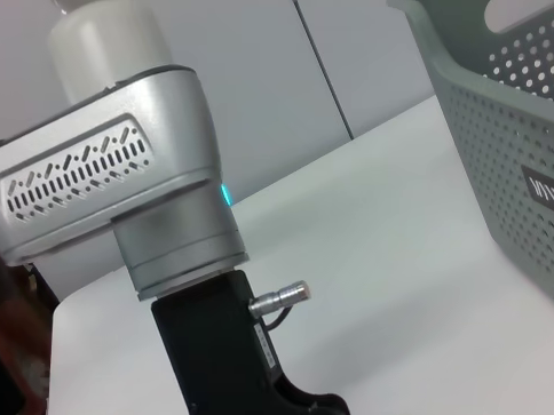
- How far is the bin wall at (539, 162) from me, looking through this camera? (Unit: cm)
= 34.3
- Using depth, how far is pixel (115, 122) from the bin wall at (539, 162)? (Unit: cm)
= 20.2
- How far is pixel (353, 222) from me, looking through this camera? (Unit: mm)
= 626
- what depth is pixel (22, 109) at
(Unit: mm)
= 716
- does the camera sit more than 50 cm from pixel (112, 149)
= No
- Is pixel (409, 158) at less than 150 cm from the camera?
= Yes
